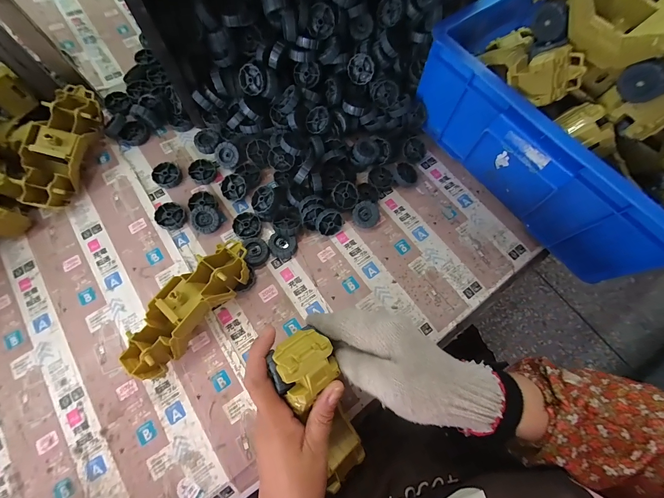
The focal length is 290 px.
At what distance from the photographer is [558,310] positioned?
1.024m

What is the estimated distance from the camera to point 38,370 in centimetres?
34.9

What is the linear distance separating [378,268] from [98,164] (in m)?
0.448

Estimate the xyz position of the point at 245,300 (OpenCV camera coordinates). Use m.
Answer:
(-0.114, 0.068, 0.376)

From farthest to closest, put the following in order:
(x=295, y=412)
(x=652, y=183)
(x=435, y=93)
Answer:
(x=435, y=93)
(x=652, y=183)
(x=295, y=412)

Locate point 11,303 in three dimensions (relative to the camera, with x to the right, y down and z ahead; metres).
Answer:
(-0.417, 0.071, 0.371)

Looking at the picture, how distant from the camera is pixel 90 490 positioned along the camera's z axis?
0.311 meters

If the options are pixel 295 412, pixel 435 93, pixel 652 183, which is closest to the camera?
pixel 295 412

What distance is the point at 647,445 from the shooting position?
0.738 feet

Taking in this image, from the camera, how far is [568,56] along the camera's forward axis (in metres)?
0.301

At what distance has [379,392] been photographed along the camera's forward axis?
232mm

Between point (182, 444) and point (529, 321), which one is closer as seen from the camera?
point (182, 444)

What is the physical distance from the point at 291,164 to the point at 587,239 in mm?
402

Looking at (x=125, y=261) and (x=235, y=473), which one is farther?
(x=125, y=261)

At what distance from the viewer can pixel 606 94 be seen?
1.032 ft

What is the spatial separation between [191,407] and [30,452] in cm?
18.0

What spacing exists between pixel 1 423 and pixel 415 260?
54.1 centimetres

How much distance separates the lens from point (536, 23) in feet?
1.036

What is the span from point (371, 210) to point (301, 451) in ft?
0.974

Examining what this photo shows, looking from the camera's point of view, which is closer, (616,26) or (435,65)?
(616,26)

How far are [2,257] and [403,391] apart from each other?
1.805ft

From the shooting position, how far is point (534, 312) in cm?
102.8

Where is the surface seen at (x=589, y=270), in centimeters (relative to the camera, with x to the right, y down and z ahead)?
(34.3, 2.9, 38.1)
